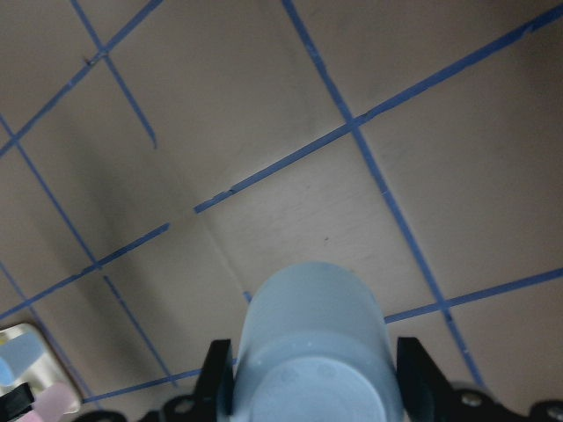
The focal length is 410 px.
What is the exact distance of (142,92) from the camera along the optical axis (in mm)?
527

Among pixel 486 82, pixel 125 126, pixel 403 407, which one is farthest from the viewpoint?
pixel 125 126

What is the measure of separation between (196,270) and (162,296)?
0.094 metres

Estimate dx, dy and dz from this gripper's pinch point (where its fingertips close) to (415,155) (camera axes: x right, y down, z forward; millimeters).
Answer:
(128, -117, 273)

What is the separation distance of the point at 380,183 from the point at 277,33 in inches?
7.76

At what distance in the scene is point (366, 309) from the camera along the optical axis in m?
0.177

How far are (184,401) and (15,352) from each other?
2.733ft

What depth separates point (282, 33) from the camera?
43.7 centimetres

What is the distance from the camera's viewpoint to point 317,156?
1.554 feet

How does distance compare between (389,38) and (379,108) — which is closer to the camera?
(389,38)

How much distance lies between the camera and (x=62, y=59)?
0.552m

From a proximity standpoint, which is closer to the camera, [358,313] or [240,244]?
[358,313]

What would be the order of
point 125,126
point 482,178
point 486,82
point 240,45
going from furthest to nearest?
1. point 125,126
2. point 240,45
3. point 482,178
4. point 486,82

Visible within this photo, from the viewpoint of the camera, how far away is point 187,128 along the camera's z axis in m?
0.522

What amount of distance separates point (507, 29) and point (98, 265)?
0.650m

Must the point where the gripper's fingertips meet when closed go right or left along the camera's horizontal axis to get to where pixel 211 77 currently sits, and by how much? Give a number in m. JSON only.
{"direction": "left", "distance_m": 0.097}

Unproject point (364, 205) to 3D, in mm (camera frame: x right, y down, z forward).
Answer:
(94, -7, 475)

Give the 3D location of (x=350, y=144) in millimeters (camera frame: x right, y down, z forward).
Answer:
(75, -74, 454)

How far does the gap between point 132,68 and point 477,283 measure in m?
0.490

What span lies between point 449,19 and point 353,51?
0.303 feet

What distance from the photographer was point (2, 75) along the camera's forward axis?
1.977ft

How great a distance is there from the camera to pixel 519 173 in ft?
1.329

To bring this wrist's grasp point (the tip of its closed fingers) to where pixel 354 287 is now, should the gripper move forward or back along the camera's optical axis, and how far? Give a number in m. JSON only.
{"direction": "forward", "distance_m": 0.035}

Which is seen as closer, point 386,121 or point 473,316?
point 386,121

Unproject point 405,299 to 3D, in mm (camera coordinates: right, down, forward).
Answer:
(150, 108, 500)

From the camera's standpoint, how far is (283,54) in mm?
445

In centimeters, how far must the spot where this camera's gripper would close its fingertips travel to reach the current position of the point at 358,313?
2.6
